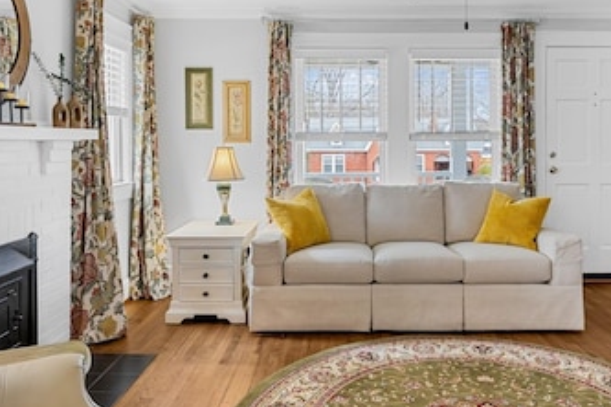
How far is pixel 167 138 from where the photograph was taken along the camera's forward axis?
5080 millimetres

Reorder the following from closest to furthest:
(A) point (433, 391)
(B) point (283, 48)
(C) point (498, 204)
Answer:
(A) point (433, 391)
(C) point (498, 204)
(B) point (283, 48)

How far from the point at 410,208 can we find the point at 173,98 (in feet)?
7.55

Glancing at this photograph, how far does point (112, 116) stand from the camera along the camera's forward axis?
4752 millimetres

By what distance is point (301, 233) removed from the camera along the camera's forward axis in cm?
404

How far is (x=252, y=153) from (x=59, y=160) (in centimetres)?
185

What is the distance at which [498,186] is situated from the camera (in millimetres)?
4346

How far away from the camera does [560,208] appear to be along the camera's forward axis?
4778 mm

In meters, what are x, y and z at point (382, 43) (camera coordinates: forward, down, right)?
(4.81, -1.44, 0.69)

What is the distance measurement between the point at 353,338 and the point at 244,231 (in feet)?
3.76

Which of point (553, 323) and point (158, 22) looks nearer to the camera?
point (553, 323)

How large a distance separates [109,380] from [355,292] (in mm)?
1494

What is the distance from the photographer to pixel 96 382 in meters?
3.29

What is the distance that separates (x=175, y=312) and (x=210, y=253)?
1.54 ft

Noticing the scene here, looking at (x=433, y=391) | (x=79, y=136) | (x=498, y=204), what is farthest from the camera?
(x=498, y=204)

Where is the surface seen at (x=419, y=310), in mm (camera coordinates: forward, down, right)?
(3728, 711, 774)

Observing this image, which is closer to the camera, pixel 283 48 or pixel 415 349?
pixel 415 349

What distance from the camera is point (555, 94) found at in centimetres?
468

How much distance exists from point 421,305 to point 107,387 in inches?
74.1

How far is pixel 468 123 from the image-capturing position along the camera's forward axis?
489 cm

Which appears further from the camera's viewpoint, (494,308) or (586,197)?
(586,197)

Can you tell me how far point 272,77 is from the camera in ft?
15.7

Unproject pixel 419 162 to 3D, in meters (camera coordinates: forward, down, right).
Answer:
(4.97, -0.38, 1.05)
